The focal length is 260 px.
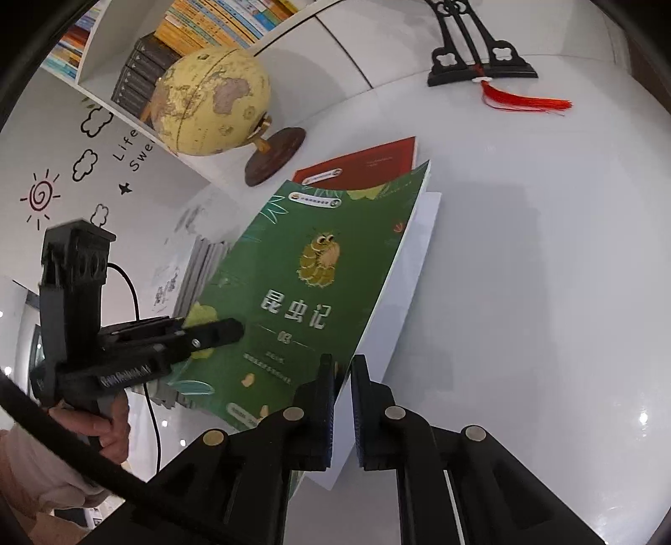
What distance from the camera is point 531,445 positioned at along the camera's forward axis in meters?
0.09

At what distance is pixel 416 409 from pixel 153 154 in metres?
2.05

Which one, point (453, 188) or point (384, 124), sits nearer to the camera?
point (453, 188)

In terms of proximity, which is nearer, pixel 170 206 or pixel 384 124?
pixel 384 124

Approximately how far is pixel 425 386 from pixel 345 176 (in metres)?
0.21

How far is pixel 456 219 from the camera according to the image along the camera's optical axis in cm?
16.4

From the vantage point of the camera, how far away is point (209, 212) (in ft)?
1.60

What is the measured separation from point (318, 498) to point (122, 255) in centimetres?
170.2

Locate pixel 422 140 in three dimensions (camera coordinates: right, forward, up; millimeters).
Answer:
(83, 215, 156)

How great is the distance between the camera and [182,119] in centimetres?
22.7

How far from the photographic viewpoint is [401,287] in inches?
6.44

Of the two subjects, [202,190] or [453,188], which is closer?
[453,188]

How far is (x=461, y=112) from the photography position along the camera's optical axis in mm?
200

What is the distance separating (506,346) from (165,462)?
43.3 centimetres

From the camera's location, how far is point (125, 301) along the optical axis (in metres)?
1.17

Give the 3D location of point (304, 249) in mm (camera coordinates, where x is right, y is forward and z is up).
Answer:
(-28, 206, 38)

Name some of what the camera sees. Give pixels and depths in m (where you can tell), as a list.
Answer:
- green book (302, 285): 0.192 m
- yellow globe (209, 100): 0.220 m
- bookshelf (188, 25)

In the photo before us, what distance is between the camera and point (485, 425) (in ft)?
0.35
